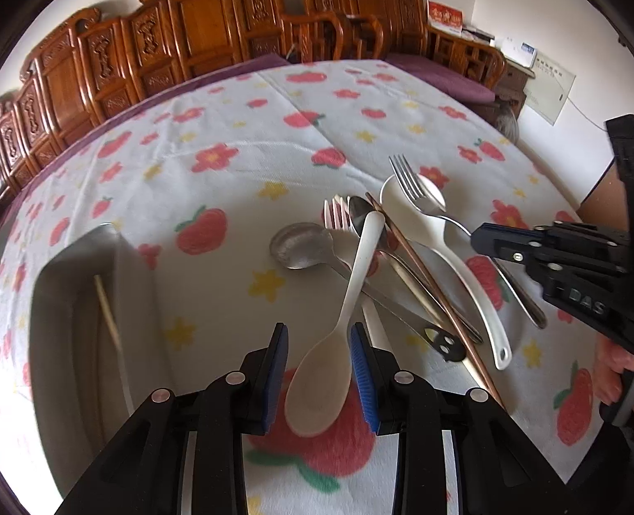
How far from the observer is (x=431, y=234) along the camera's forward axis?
180 millimetres

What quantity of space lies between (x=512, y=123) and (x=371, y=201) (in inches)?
66.15

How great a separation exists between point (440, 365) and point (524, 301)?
10.1 cm

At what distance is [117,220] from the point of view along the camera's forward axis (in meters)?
0.210

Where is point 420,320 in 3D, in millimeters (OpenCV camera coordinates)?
(68, 41, 153)

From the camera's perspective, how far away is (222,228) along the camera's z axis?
0.199 m

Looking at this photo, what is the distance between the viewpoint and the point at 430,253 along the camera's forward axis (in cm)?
18.5

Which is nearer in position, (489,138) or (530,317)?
(530,317)

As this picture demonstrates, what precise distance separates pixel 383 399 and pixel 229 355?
0.109 meters

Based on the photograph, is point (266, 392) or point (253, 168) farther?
point (253, 168)

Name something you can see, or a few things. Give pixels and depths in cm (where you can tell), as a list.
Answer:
- cream plastic spoon [321,382]: 12.7 cm
- metal tray [74,317]
- white ladle spoon [456,259]: 16.2 cm
- steel spoon [300,247]: 18.7 cm
- fork [415,193]: 18.5 cm
- brown chopstick [427,280]: 16.7 cm

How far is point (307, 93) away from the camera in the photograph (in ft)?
1.124

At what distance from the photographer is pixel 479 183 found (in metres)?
0.235

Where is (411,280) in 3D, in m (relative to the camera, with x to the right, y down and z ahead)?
(0.067, 0.016, 0.172)

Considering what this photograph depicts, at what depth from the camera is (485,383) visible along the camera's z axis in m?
0.127

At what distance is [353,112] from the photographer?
304 millimetres

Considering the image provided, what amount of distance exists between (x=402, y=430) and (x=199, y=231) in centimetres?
20.1

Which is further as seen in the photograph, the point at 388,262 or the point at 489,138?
the point at 489,138
